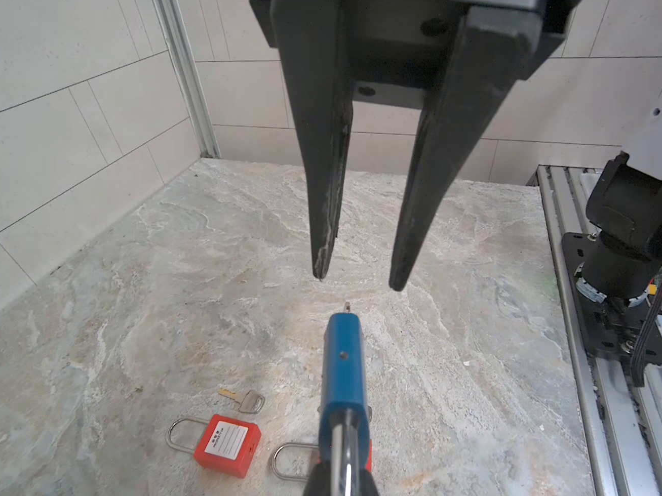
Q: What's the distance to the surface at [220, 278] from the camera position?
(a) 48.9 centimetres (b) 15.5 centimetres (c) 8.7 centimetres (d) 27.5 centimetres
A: a
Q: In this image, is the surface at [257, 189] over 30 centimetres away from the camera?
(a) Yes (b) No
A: a
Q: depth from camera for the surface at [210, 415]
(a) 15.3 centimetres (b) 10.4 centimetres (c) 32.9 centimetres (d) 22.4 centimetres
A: c
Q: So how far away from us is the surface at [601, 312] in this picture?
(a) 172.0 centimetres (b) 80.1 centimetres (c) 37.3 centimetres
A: c
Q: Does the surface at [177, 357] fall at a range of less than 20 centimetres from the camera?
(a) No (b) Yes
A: a
